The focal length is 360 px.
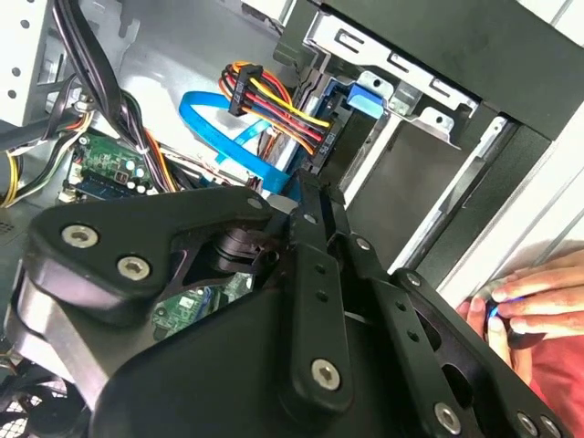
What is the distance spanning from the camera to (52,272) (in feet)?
0.21

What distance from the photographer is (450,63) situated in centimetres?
14.9

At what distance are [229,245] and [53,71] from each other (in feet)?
0.93

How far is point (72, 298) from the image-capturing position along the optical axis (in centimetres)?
6.5

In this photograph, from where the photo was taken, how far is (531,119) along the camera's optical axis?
16.0 cm

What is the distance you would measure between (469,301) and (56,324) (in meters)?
0.44

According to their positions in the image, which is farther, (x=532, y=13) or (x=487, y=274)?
(x=487, y=274)

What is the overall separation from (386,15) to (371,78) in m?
0.03

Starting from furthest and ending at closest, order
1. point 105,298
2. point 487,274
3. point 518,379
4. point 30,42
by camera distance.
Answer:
point 487,274 > point 30,42 > point 518,379 > point 105,298

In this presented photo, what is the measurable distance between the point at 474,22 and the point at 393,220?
139 millimetres

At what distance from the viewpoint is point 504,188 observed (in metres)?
0.17

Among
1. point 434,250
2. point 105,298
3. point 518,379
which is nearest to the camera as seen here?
point 105,298

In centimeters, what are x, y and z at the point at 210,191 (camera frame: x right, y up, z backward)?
(-2.3, 0.8, -10.5)

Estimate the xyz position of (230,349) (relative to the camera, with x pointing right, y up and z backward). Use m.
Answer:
(-0.011, -0.025, -0.067)

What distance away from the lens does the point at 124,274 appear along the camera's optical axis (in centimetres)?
6.6

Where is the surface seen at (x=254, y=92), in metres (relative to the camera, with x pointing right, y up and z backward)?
(-0.018, 0.061, -0.176)

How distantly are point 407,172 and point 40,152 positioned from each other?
31.6 centimetres

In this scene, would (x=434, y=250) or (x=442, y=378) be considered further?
(x=434, y=250)

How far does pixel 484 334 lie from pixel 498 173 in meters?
0.29

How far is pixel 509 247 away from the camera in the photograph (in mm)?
395

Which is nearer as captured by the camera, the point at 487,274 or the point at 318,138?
the point at 318,138

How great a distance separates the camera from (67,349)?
6.4 cm

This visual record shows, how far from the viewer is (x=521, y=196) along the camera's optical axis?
0.37 meters
